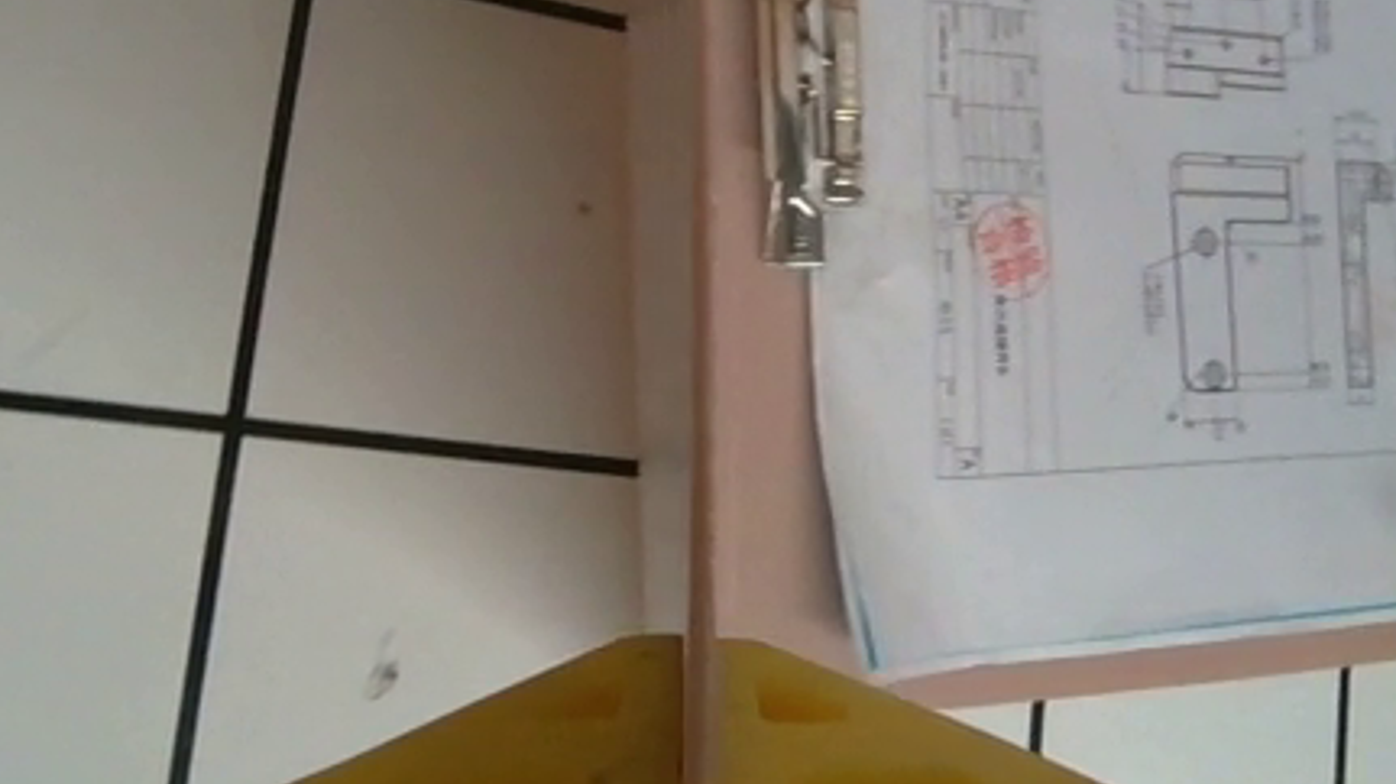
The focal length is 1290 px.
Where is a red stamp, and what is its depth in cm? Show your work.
Pixel: (1008, 234)
Opposite edges: (1005, 206), (1016, 296)
Size in pixels = sqrt((1016 - 1005)^2 + (296 - 206)^2) = 91 px
Real size ≈ 2.3 cm
Distance = focal length * real size / size in pixels = 1290 * 2.3 / 91 = 32.6 cm
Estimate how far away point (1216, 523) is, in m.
0.34
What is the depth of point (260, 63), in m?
0.27
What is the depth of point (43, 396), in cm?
24.8
